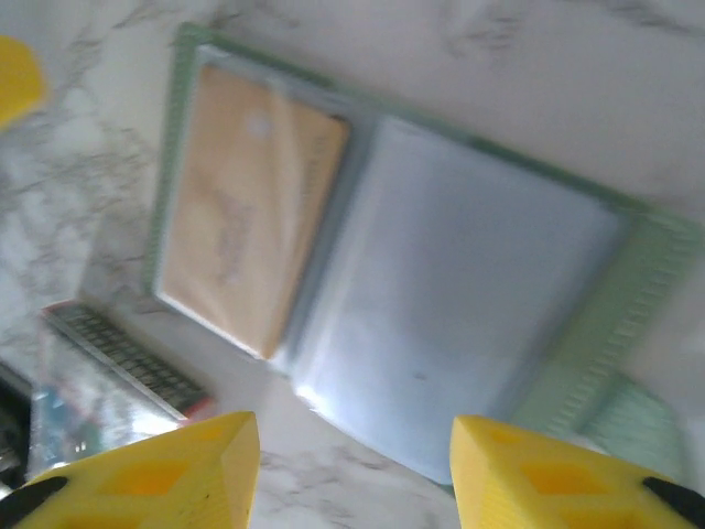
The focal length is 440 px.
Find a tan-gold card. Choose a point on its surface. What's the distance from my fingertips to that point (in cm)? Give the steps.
Where the fingertips would meet: at (355, 435), depth ~ 9.3 cm
Tan-gold card: at (248, 209), depth ~ 15.3 cm
Ahead = object depth - fingertip depth = 15.3 - 9.3 = 6.0 cm
Right of the fingertips ~ -3.7 cm
Down from the fingertips ~ -5.7 cm
Distance = sqrt(ahead**2 + right**2 + down**2) = sqrt(6.0**2 + (-3.7)**2 + (-5.7)**2) = 9.1 cm
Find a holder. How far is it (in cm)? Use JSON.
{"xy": [474, 276], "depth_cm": 12.4}
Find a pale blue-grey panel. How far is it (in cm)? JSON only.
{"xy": [474, 298], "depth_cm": 12.6}
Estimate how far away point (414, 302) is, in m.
0.134
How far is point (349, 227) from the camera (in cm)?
13.8
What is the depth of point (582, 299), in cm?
11.3
